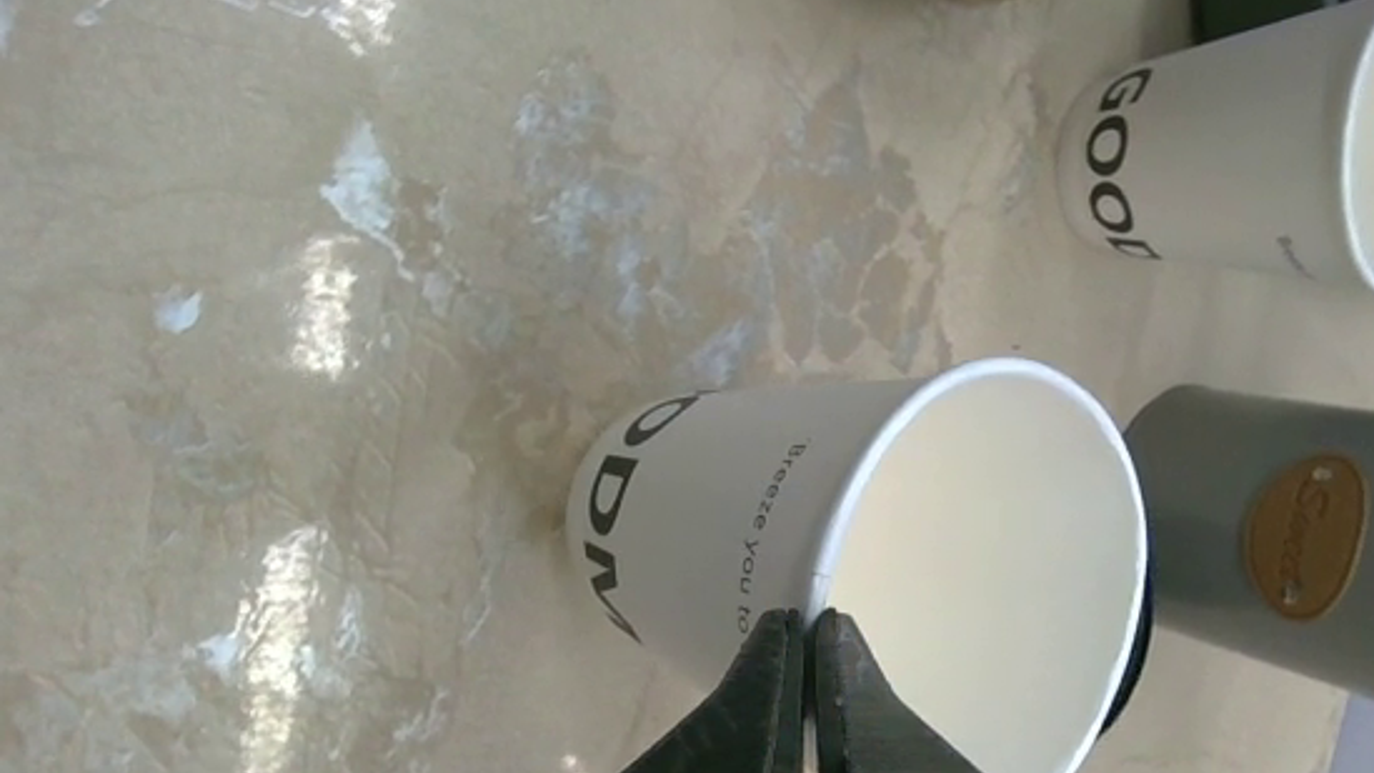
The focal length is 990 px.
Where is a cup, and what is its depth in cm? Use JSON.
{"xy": [1315, 148], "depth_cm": 26.1}
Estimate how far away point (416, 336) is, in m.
0.236
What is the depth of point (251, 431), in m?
0.219
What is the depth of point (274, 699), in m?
0.234
